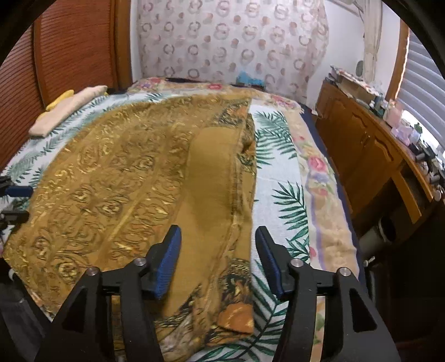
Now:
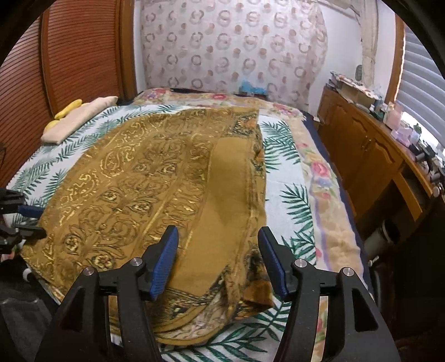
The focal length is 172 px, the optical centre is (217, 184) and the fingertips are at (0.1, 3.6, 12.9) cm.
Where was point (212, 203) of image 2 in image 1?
[189, 205]
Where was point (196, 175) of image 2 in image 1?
[174, 171]
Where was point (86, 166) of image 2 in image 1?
[63, 161]
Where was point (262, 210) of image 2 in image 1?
[248, 215]
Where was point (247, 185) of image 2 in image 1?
[231, 185]
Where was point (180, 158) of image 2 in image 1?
[159, 151]
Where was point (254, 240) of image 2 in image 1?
[234, 254]
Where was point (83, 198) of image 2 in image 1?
[56, 197]
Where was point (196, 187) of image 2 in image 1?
[172, 185]
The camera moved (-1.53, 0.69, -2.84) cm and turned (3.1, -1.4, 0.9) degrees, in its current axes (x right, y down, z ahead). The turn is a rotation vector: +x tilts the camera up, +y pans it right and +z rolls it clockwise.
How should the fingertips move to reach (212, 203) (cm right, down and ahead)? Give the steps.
Match in image 1: (189, 205)
Lens distortion: small
With the camera's turn undone = (189, 205) rotated by (-3.1, 1.4, -0.9) degrees = (193, 215)
Parallax in x = 193 − 212 = -19 px
Pixels from centre = 193 − 217 = -24 px
Depth = (focal length × move right − pixels from centre × move ahead) / parallax = (172 × (-1.53) − (-24) × (-2.84)) / (-19) = (-263.16 − 68.16) / (-19) = -331.32 / (-19) = 17.4 cm
Right of the camera = (x − centre x) × depth / focal length = (212 − 217) × 17.4 / 172 = -0.5 cm
Down from the camera = (y − centre y) × depth / focal length = (203 − 184) × 17.4 / 172 = 1.9 cm
From the fingertips = (right, down, depth) − fingertips = (-0.5, 1.9, 17.4) − (0.1, 3.6, 12.9) = (-0.6, -1.7, 4.5) cm
Between the fingers? no
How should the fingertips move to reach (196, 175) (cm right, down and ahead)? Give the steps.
Match in image 1: (174, 171)
Lens distortion: small
With the camera's turn undone = (174, 171) rotated by (-3.1, 1.4, -0.9) degrees = (178, 181)
Parallax in x = 178 − 196 = -18 px
Pixels from centre = 178 − 217 = -39 px
Depth = (focal length × move right − pixels from centre × move ahead) / parallax = (172 × (-1.53) − (-39) × (-2.84)) / (-18) = (-263.16 − 110.76) / (-18) = -373.92 / (-18) = 20.8 cm
Right of the camera = (x − centre x) × depth / focal length = (196 − 217) × 20.8 / 172 = -2.5 cm
Down from the camera = (y − centre y) × depth / focal length = (175 − 184) × 20.8 / 172 = -1.1 cm
From the fingertips = (right, down, depth) − fingertips = (-2.5, -1.1, 20.8) − (0.1, 3.6, 12.9) = (-2.6, -4.7, 7.9) cm
Between the fingers? no
